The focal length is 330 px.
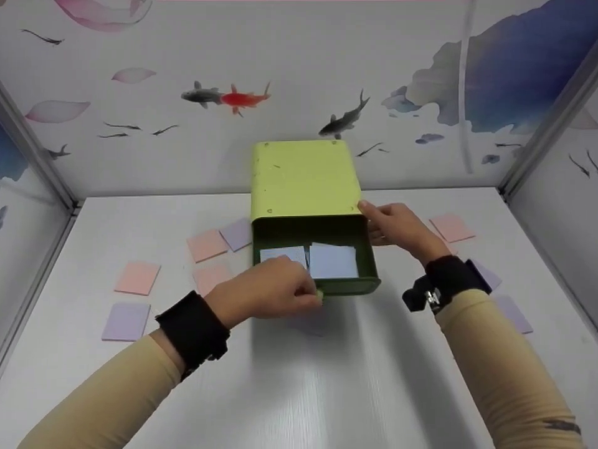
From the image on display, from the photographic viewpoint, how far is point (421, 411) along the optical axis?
1.881 ft

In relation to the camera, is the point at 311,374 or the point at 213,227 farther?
the point at 213,227

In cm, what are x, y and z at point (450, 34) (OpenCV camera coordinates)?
(28.7, -36.0, 65.5)

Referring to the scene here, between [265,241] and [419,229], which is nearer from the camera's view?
[419,229]

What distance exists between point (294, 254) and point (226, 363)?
232 mm

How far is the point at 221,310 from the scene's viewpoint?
34.7cm

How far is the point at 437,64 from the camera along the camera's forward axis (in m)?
0.701

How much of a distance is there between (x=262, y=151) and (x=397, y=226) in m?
0.285

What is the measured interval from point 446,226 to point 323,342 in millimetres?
436

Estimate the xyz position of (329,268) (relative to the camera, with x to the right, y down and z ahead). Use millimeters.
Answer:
(50, 72, 553)

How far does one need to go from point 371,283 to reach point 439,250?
109 mm

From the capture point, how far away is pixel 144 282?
69.8cm

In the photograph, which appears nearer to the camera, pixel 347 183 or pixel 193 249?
pixel 347 183

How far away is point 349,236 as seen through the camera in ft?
1.882

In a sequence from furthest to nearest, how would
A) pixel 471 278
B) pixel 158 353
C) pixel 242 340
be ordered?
pixel 242 340 > pixel 471 278 > pixel 158 353

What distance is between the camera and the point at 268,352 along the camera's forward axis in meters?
0.613

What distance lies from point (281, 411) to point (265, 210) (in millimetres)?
331

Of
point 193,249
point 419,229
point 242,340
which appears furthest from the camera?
point 193,249

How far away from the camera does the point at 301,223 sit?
55.6cm

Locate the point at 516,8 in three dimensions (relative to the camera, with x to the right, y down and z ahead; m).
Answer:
(0.393, -0.393, 0.638)

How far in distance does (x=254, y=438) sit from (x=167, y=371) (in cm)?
28.8

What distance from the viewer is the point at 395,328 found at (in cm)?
66.7

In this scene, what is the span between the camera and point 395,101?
2.491 ft
